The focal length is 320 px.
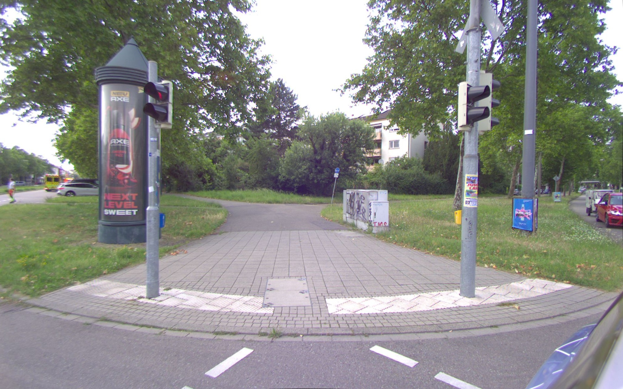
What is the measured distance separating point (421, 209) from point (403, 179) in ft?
78.7

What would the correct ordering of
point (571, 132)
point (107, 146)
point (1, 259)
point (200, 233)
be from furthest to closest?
point (571, 132)
point (200, 233)
point (107, 146)
point (1, 259)

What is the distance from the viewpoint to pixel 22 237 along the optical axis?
8.39 meters

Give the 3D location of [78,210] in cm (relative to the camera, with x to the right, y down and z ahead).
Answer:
(-1065, 89, 1498)

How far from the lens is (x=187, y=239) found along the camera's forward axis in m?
9.87

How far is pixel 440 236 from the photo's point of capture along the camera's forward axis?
8.50 metres

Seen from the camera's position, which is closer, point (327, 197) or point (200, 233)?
point (200, 233)

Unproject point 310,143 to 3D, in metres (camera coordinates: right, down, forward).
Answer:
(0.28, -4.20, 29.66)

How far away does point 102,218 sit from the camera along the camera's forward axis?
8.47m

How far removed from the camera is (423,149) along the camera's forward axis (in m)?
53.9

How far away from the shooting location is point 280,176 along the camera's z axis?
3239cm

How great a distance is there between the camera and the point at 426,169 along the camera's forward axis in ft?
162

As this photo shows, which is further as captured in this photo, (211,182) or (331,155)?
(211,182)

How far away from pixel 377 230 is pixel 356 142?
2308 centimetres

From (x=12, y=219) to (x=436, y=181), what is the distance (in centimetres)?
4436

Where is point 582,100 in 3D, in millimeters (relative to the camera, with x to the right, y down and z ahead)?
(13371, -4241, 15622)

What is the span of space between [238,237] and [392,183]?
3379 cm

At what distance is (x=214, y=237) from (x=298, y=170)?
21.7 meters

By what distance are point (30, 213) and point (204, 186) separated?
27.0m

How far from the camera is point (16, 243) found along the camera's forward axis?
750 cm

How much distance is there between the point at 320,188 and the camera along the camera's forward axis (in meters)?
33.4

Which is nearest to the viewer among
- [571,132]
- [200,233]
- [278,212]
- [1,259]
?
[1,259]

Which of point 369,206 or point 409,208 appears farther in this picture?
point 409,208
